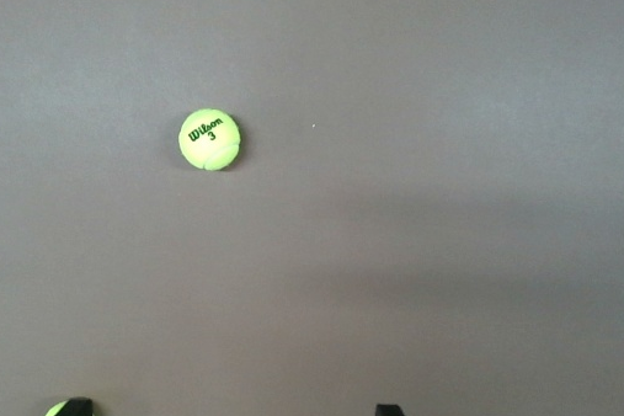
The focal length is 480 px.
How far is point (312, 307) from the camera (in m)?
0.623
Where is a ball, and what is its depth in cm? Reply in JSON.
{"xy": [209, 139], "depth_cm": 52.2}
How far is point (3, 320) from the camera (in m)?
0.633
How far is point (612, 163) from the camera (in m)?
0.579
